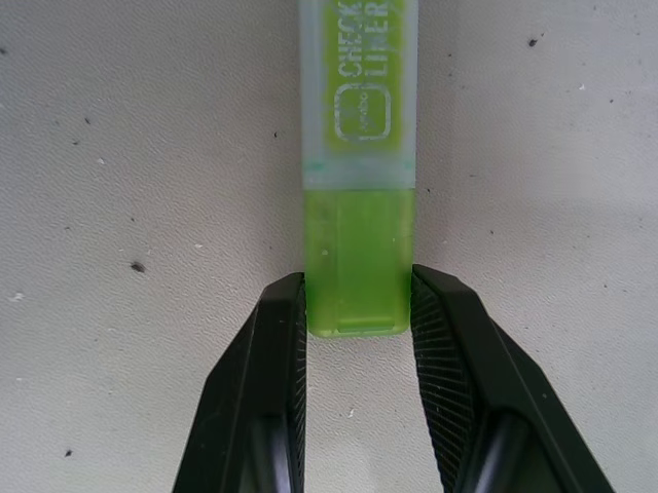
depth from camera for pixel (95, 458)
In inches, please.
4.2
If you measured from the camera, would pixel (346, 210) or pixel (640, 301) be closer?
pixel (346, 210)
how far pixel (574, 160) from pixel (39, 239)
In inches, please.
5.4
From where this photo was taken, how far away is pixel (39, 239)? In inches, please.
3.8
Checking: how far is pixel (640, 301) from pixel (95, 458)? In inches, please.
6.3
